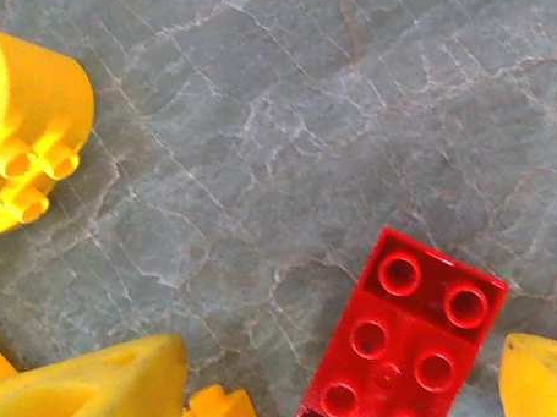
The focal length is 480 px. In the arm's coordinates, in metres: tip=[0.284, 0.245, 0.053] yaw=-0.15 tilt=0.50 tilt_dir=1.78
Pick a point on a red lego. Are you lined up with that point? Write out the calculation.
Red lego: pixel (420, 313)
Going straight down, the gripper lands at: (356, 334)
Gap right in the picture ≈ 0.014 m
Gap up in the picture ≈ 0.004 m
Picture right, in the arm's axes = (cos(yaw), sin(yaw)) = (cos(-0.15), sin(-0.15)) = (0.989, -0.149)
Picture up, in the arm's axes = (-sin(yaw), cos(yaw)) = (0.149, 0.989)
Move = gap right × picture right + gap up × picture up = 0.014 × (0.989, -0.149) + 0.004 × (0.149, 0.989) = (0.014, 0.002) m
New position = tip + move = (0.284, 0.245) + (0.014, 0.002) = (0.298, 0.247) m
Distance to move = √(0.014² + 0.002²) = 0.014 m
Lined up (within 0.02 m)? 0.014 < 0.02, so yes
